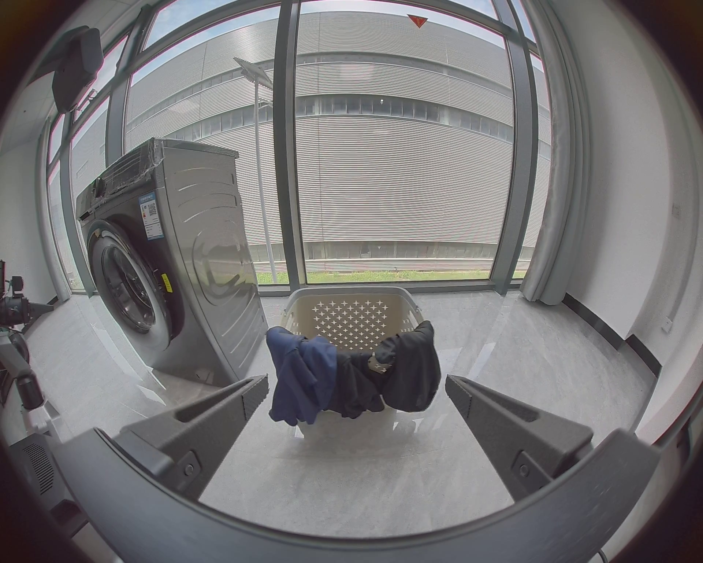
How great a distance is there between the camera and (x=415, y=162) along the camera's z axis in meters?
0.961

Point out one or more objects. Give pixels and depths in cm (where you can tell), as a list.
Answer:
- curtain (556, 184)
- basket (352, 320): 67.1 cm
- blue garment (301, 374): 37.5 cm

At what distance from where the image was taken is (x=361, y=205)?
1.075 metres

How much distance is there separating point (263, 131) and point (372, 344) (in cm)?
120.4

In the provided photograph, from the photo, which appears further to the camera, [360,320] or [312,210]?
[312,210]

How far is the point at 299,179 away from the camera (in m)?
0.985

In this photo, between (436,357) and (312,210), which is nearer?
(436,357)

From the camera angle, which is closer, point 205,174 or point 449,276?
point 205,174

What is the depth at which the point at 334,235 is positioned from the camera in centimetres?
115.0

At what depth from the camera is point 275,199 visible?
1.004 m

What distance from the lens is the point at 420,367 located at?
38.9cm

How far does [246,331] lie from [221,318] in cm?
17.5

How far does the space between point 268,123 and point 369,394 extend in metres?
1.274

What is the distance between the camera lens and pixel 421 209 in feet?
3.585

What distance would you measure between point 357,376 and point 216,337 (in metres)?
0.454

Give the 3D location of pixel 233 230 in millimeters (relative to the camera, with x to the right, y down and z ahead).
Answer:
(-433, -186, 614)

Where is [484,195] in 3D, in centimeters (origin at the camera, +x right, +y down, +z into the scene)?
(88.5, -57.5, 104.9)

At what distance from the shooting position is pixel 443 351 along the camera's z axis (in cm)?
79.5
